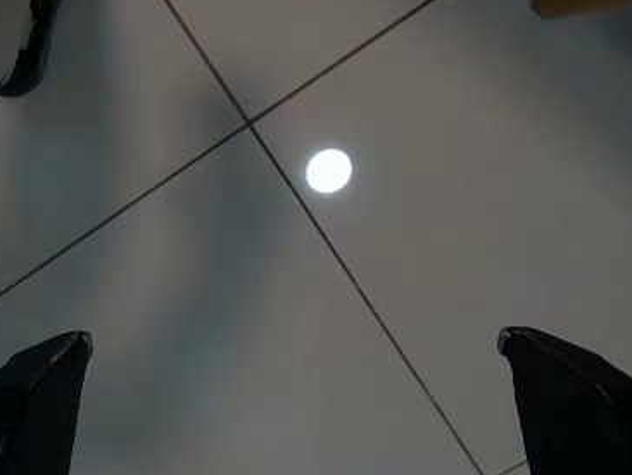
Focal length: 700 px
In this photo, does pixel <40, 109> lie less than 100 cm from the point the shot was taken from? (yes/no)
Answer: yes
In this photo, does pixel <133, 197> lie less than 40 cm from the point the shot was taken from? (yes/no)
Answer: no
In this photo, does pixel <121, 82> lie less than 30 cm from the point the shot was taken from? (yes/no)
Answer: no
